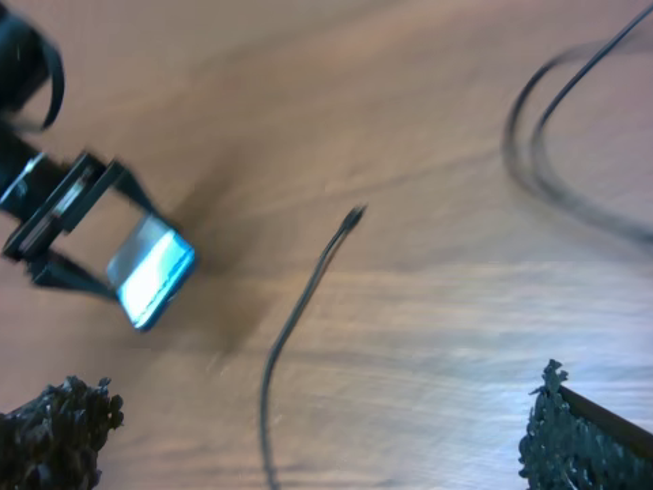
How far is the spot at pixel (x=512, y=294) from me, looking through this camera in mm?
It's 334 millimetres away.
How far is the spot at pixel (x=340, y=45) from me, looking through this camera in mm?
It's 570 millimetres away.
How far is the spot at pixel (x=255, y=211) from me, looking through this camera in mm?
It's 504 millimetres away.
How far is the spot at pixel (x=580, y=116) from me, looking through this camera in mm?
It's 372 millimetres away.
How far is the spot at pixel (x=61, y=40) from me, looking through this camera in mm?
It's 720 millimetres away.
